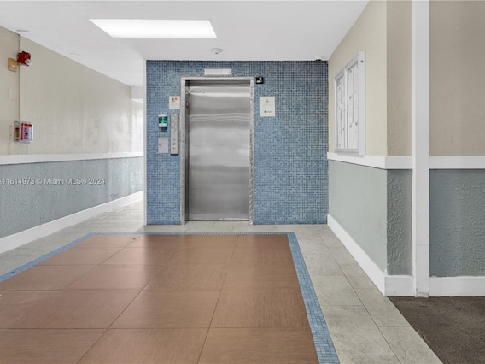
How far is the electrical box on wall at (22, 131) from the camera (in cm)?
478.1
